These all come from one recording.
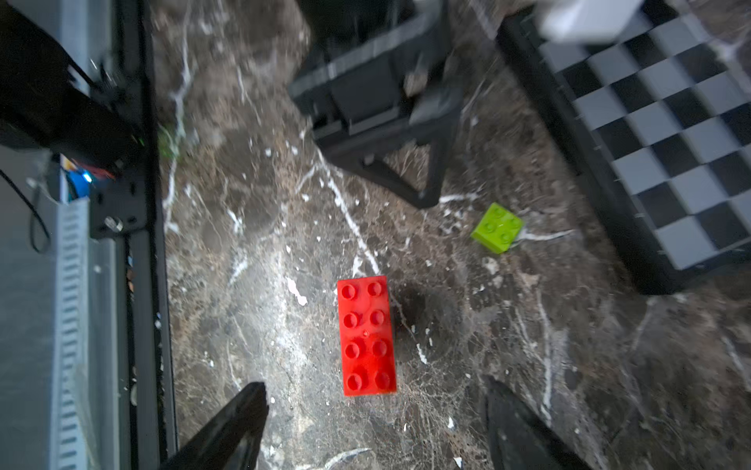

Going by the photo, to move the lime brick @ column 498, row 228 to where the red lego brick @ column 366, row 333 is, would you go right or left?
Left.

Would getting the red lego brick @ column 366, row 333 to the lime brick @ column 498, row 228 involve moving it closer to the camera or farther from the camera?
Farther.

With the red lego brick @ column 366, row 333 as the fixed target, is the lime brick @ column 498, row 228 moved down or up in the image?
Down.

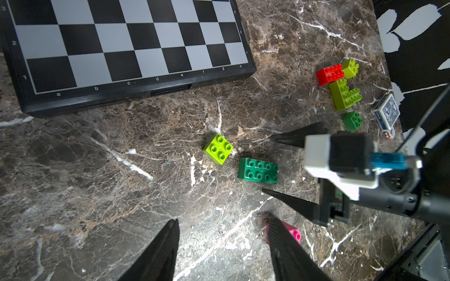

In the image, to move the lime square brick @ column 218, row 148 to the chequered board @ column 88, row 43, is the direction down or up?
Up.

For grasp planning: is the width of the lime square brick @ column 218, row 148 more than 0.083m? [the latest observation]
No.

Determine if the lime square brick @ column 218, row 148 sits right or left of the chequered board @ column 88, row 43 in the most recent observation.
Right.

